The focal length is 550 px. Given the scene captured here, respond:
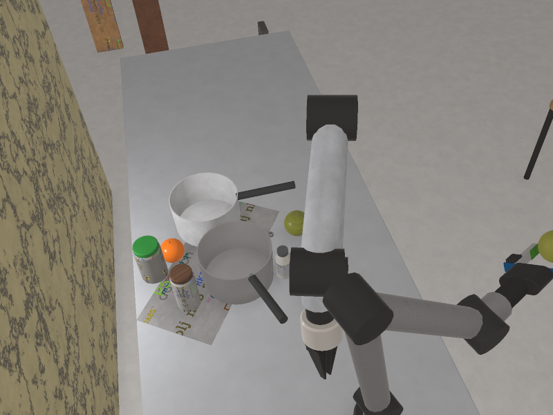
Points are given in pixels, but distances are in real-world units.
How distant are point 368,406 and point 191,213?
2.713 feet

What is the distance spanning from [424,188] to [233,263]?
152.6 cm

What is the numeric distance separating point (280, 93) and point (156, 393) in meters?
1.229

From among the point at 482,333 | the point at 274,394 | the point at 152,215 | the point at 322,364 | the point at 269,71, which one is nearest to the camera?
the point at 482,333

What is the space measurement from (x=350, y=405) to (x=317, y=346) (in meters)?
0.264

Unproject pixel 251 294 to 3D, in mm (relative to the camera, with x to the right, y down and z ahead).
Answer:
(-64, 228, 1439)

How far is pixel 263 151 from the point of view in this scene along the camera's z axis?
187.8cm

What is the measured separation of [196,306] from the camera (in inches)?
56.82

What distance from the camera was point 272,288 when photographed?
58.61 inches

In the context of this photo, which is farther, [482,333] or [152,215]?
[152,215]

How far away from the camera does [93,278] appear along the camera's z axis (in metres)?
2.083

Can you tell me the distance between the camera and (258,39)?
2.392 meters

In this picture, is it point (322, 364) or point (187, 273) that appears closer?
point (322, 364)

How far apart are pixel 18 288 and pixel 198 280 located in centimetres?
45.3

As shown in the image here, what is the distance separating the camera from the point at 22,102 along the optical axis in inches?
64.56

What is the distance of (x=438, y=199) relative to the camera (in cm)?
271.9

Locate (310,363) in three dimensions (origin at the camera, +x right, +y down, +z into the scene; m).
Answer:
(0.083, 0.379, 1.333)

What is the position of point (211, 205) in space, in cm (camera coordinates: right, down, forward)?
(-20.3, -0.5, 170.8)

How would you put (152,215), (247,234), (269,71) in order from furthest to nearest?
(269,71), (152,215), (247,234)

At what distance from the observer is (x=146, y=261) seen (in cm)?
144.0

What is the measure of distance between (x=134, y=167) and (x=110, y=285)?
72.5 cm

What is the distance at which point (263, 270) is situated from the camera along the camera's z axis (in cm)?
140.7

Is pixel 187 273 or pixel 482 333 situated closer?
pixel 482 333
